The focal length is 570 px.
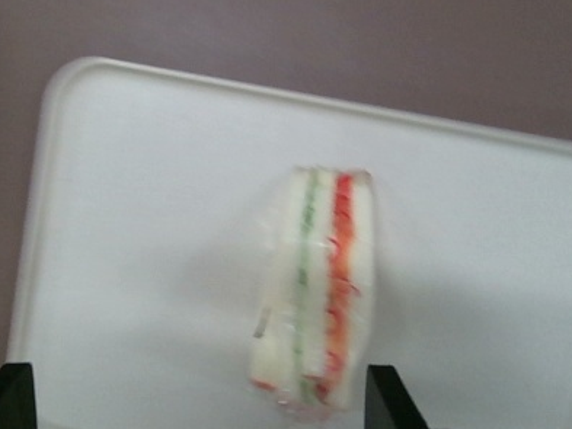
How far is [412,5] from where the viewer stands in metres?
0.346

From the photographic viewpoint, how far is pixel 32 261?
363 millimetres

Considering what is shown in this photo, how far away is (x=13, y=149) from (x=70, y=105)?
1.90 inches

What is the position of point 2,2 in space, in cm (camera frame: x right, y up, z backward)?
(-18.3, 13.7, -34.5)

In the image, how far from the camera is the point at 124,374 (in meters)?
0.372

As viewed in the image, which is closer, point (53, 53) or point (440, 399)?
point (53, 53)

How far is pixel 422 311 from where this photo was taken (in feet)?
1.203

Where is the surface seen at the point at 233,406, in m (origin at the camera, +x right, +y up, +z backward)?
(-0.035, -0.126, -0.375)

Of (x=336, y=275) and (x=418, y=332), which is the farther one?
(x=418, y=332)

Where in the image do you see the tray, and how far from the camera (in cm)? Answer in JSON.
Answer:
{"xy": [143, 272], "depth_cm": 36.4}

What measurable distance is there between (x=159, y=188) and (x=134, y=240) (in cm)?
3.8

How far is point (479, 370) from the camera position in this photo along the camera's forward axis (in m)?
0.371

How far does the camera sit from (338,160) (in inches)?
14.02

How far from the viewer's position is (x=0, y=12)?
345 mm

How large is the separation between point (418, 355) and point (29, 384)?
0.275 m

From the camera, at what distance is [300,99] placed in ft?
1.143

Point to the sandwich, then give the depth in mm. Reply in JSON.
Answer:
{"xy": [313, 287], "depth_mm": 308}

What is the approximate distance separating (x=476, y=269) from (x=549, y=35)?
0.149 metres
